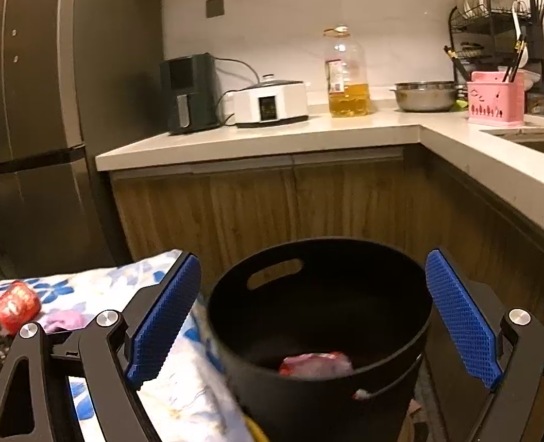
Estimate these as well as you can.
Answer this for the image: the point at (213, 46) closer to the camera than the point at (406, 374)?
no

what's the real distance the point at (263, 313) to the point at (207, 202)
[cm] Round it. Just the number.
55

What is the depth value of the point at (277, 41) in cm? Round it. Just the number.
117

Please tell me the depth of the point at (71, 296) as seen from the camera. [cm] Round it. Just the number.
45

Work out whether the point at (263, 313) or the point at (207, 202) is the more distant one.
point at (207, 202)

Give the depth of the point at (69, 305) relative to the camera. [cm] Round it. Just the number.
42

